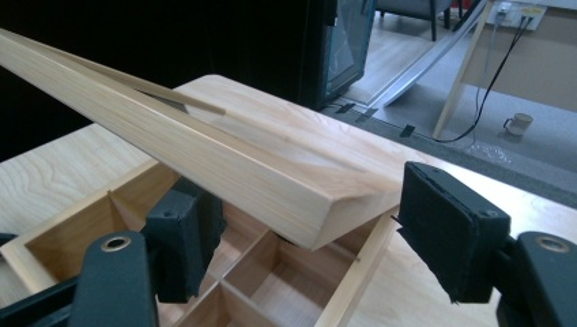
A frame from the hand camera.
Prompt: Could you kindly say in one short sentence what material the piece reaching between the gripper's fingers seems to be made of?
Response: It seems to be made of light-coloured wood.

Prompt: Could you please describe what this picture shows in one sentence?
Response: Two dark gripper fingers are seen over a light wooden box with compartments, with a tilted wooden lid-like piece above it on a wooden table.

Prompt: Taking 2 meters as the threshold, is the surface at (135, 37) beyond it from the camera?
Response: nope

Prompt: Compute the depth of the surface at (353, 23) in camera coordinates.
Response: Looks like 1.84 meters.

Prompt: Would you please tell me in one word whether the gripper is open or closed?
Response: Open

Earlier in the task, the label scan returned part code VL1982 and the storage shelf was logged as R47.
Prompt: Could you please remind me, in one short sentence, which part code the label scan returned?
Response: The label scan returned part code VL1982.

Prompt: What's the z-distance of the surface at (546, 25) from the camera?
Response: Somewhere near 1.13 meters.

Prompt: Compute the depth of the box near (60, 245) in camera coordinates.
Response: 0.24 meters, roughly.

